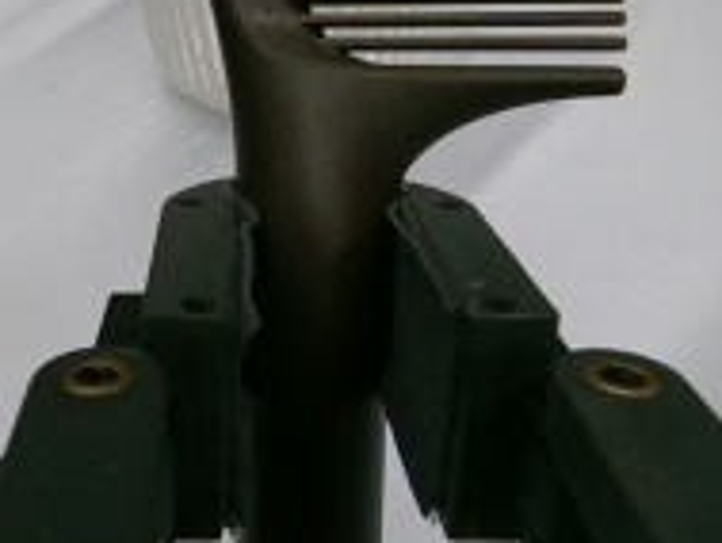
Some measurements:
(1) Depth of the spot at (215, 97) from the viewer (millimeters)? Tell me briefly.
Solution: The camera is 277mm from the spot at (215, 97).
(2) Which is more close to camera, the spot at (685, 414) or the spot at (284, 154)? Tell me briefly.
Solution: Pretty sure it's the spot at (685, 414).
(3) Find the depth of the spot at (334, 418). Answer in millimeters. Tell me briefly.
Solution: Maybe 100mm.
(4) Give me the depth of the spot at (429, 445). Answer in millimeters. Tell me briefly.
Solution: About 86mm from the camera.
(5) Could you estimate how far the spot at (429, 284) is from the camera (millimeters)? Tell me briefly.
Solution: Around 86mm.
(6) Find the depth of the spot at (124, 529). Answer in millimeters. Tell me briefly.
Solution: Maybe 55mm.
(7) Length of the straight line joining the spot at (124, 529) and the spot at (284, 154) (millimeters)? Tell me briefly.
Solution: 51mm or so.
